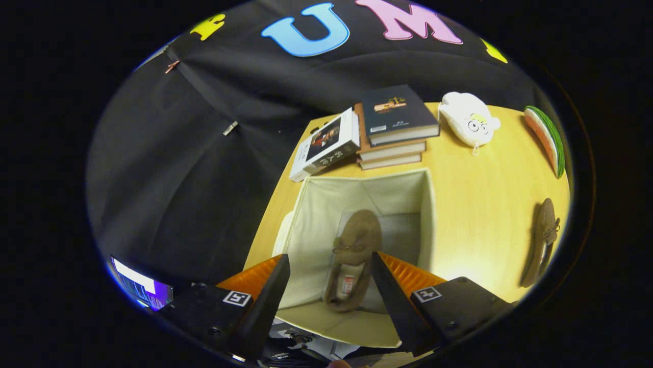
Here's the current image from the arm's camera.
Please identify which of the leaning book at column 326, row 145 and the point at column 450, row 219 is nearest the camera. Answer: The point at column 450, row 219
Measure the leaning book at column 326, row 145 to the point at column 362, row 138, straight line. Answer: Around 10.1 cm
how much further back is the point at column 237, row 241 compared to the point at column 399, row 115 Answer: Around 49.8 cm
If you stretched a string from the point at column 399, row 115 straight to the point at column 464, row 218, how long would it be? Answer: Around 30.3 cm
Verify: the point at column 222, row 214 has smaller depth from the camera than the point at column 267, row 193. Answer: Yes
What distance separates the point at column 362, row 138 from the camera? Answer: Around 38.8 cm
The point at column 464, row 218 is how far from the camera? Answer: Around 26.5 cm
